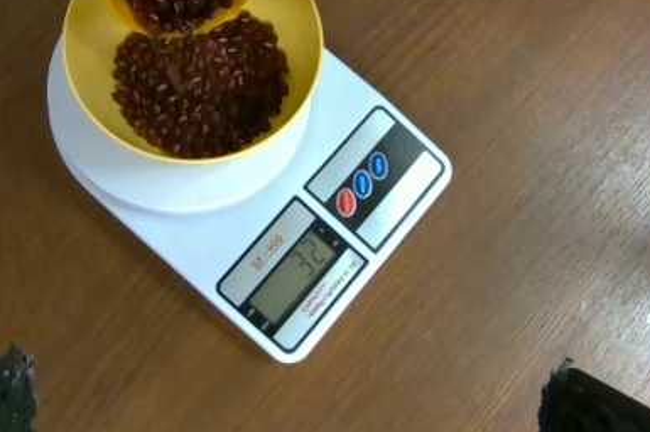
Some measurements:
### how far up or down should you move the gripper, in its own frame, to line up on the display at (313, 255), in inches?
down: 3.6

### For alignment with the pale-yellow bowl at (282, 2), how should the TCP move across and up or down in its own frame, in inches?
left: 0.3 and up: 1.5

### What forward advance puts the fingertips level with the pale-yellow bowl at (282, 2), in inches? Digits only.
9.0

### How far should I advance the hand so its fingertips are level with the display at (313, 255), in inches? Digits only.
7.5

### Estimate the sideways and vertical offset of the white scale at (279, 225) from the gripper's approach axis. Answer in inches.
left: 0.4 and down: 2.9

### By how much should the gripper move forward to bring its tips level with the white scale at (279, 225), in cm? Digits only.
19.6

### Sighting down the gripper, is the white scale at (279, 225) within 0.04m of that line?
No

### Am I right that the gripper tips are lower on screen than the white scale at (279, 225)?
Yes

